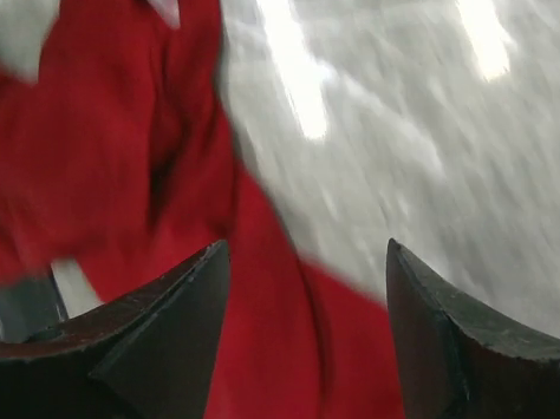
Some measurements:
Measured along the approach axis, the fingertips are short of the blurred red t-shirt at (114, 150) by 96 millimeters.
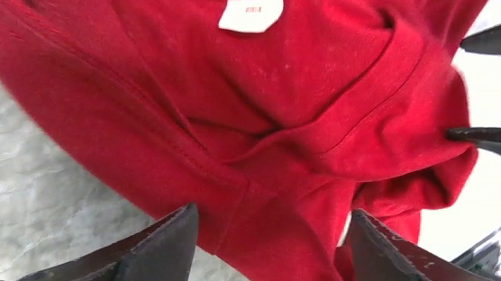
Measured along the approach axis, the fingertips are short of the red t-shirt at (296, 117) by 45 millimeters.
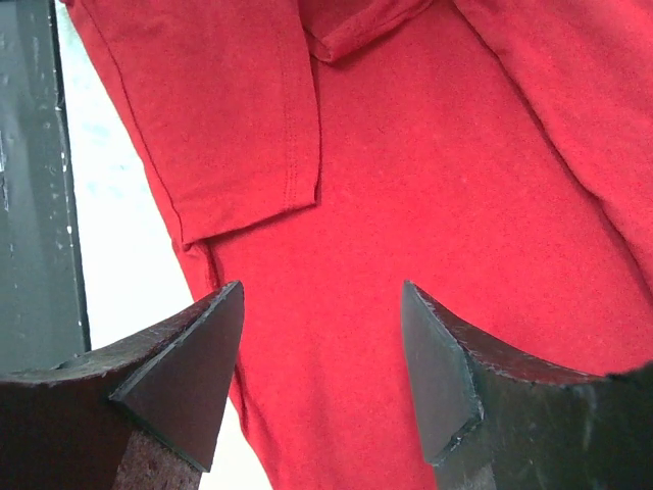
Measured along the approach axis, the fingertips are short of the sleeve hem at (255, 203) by 124 millimeters.
